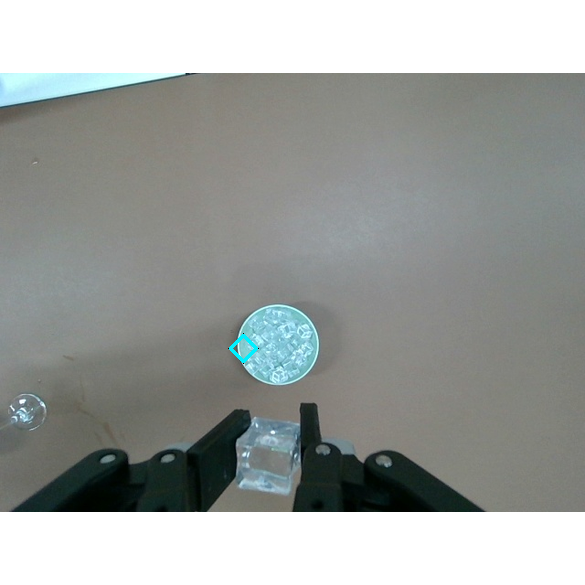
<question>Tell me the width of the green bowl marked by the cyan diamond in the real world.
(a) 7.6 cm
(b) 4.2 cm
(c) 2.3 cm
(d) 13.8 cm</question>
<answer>d</answer>
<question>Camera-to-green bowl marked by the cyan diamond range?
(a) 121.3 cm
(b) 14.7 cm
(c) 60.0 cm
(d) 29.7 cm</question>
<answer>c</answer>
